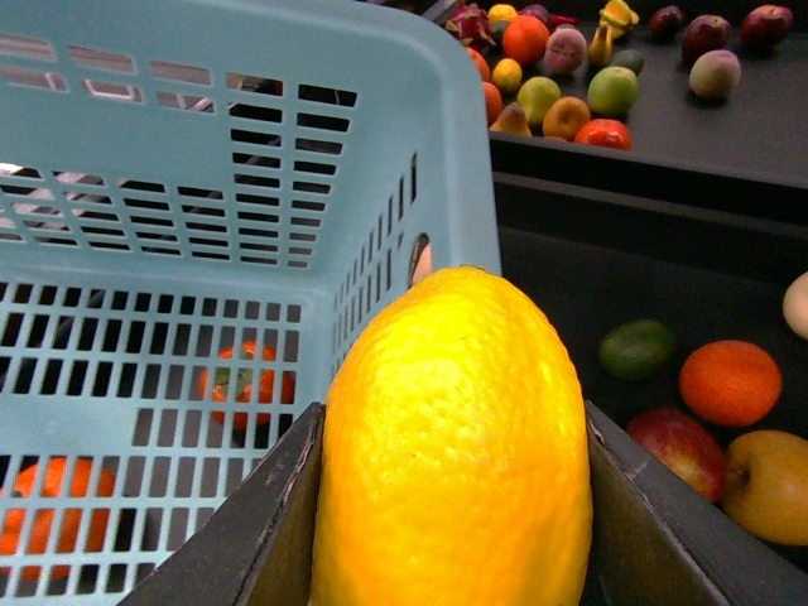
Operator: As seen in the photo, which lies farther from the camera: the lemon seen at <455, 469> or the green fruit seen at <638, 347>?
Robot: green fruit
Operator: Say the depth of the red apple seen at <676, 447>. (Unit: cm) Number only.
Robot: 39.1
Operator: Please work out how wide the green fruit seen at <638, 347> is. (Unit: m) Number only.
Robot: 0.054
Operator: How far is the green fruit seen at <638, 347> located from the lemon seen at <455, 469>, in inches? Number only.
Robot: 18.3
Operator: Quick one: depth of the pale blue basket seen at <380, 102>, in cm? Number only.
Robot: 21.3
